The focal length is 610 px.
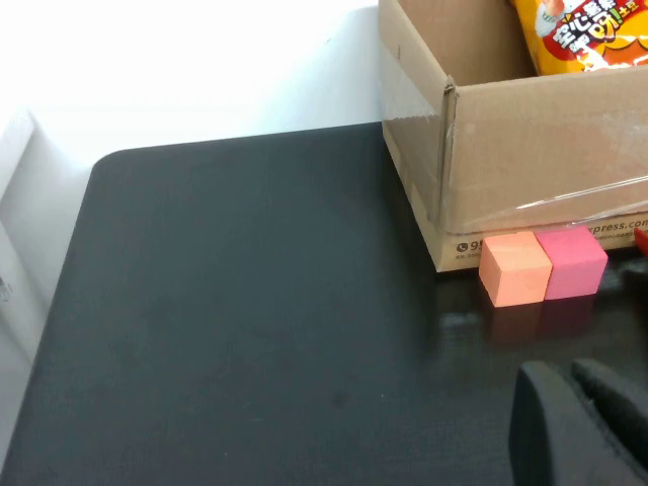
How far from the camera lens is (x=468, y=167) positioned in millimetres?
418

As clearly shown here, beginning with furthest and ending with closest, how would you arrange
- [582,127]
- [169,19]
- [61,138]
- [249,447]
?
[61,138] > [169,19] > [582,127] > [249,447]

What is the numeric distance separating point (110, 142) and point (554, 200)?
1.432 feet

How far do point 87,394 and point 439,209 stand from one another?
270mm

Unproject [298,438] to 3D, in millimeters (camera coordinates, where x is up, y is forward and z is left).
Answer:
(-111, 363, 13)

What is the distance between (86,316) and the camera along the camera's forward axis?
0.453 metres

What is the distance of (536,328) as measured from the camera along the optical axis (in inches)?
16.43

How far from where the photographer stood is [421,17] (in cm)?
55.6

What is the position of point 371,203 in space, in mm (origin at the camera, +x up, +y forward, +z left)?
(43, 539, -45)

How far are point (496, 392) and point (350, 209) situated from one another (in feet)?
0.704

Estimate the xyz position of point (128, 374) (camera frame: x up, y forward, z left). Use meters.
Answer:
(-0.082, 0.408, 0.127)

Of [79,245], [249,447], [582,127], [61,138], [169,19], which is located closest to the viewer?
[249,447]

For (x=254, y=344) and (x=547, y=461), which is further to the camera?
(x=254, y=344)

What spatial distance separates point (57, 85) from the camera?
59.3 centimetres

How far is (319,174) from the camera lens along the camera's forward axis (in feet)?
1.900

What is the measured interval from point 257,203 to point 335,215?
74 mm

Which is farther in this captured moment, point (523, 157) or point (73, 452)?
point (523, 157)

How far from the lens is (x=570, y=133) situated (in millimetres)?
411

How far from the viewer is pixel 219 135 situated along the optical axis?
0.645m

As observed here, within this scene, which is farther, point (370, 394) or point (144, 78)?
point (144, 78)

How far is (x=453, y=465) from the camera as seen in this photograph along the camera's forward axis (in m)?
0.344

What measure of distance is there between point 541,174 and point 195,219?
285mm

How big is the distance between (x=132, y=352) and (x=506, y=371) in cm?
25.0
